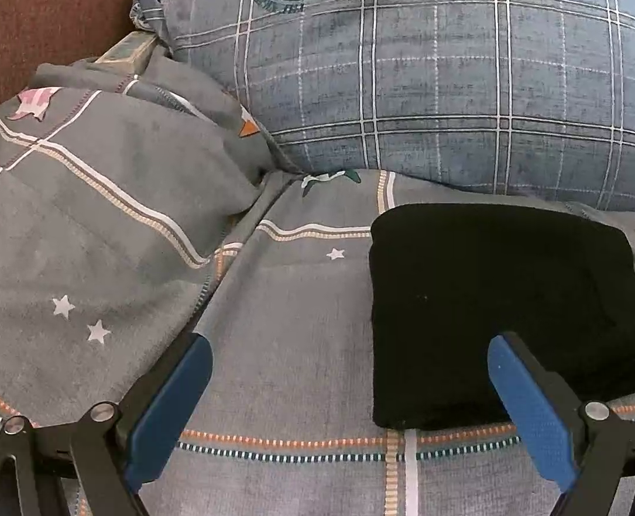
| distance from the large blue plaid pillow at column 484, row 50 to the grey star-print bedsheet at column 308, row 495 | 17 in. |
| viewer distance to the grey star-print bedsheet at column 308, row 495 | 7 in. |
| excess range of the large blue plaid pillow at column 484, row 50 relative to point column 513, row 362 | 9 in. |
| point column 433, row 336 distance to camera | 7 in. |
| sensor-to-black pants at column 507, row 309 distance | 7 in. |
| lens-to-point column 600, row 51 distance | 11 in. |
| point column 199, row 151 depth from viewpoint | 14 in. |
